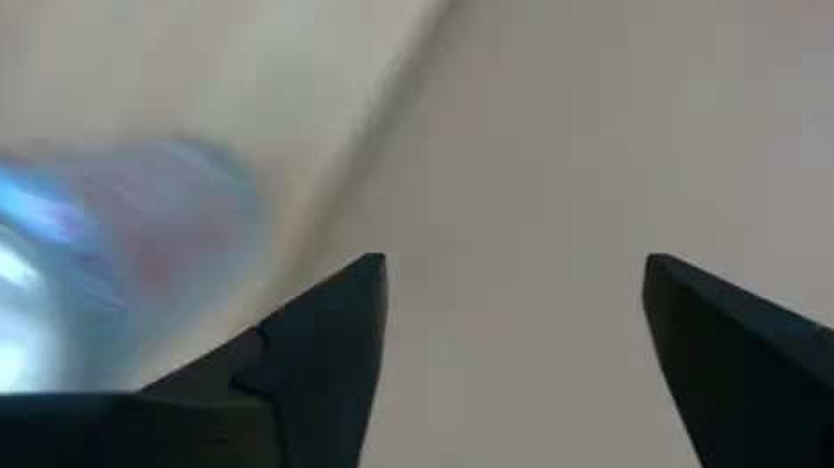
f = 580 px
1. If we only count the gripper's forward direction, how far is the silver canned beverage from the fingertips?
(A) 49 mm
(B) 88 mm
(B)
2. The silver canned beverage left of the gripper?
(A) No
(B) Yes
(B)
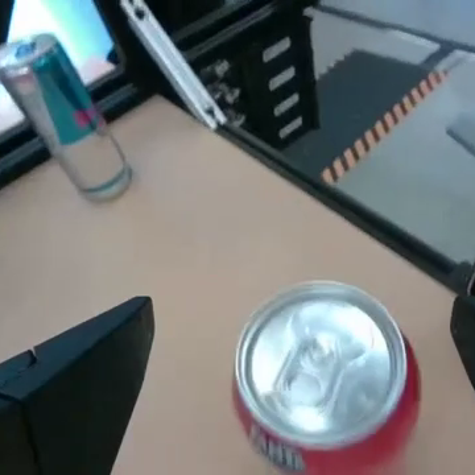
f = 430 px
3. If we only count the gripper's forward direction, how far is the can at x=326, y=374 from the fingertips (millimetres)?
11 mm
